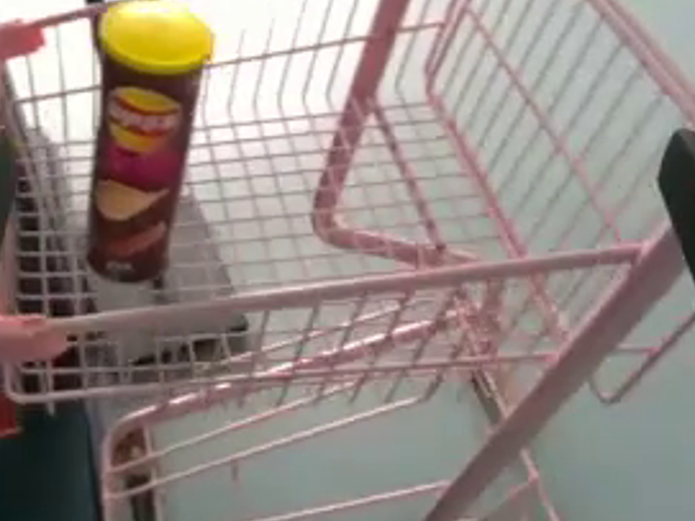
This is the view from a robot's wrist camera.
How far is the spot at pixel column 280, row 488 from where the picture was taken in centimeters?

Its depth is about 115.5 centimeters.

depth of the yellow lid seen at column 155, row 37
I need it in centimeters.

The camera is 48.8 centimeters from the yellow lid seen at column 155, row 37.

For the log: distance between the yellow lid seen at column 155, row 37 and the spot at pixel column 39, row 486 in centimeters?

Close to 68.5 centimeters.

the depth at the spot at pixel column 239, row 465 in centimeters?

Depth: 115.8 centimeters.

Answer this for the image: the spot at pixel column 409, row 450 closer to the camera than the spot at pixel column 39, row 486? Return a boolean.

False

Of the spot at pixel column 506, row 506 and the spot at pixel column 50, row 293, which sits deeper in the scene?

The more distant is the spot at pixel column 506, row 506.

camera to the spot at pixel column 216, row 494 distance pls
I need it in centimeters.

Looks like 114.2 centimeters.

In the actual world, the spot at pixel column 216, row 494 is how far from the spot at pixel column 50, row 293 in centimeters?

That's roughly 60.1 centimeters.

